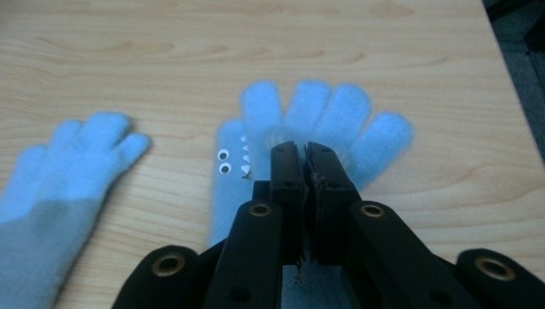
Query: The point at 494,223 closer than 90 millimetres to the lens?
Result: no
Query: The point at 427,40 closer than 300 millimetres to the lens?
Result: yes
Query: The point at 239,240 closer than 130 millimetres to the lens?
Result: yes
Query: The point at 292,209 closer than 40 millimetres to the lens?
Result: no
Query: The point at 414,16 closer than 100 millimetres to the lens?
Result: no
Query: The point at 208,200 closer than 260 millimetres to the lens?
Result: yes
